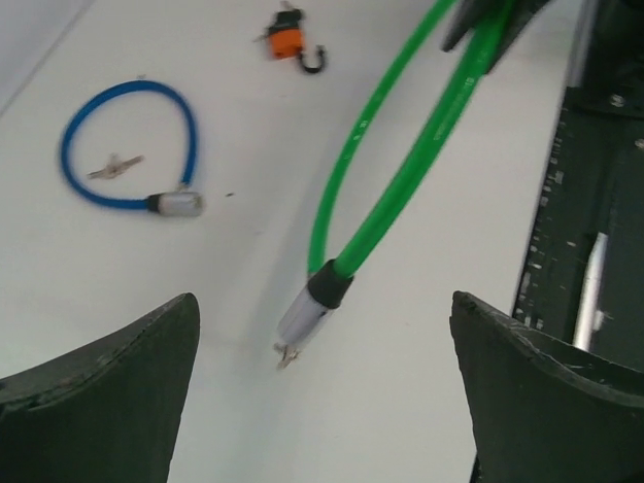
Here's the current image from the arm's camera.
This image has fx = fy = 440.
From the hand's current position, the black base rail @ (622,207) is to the right.
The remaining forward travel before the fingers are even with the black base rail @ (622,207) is 0.207 m.
